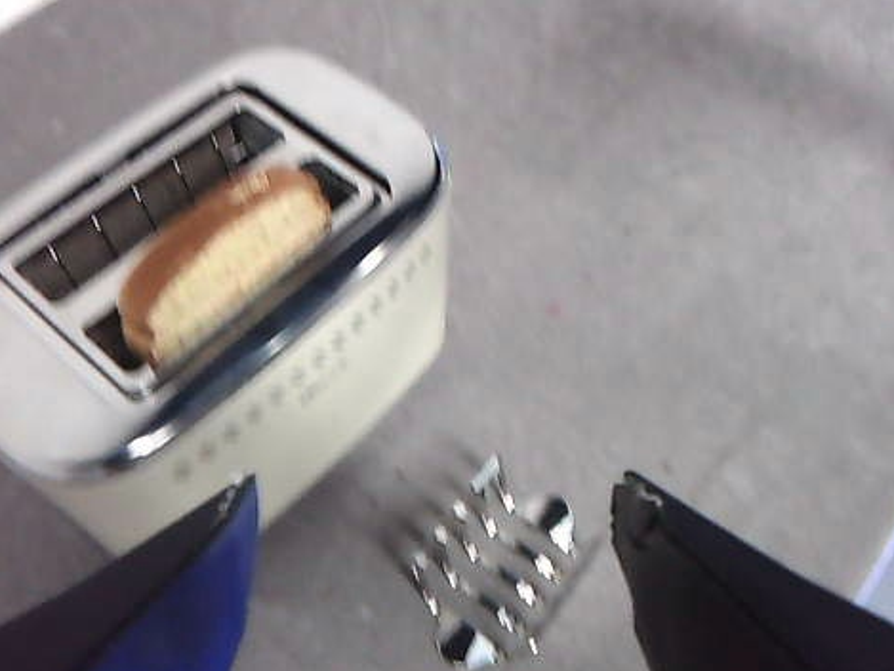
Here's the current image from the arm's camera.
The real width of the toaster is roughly 25.3 cm.
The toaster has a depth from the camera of 39.0 cm.
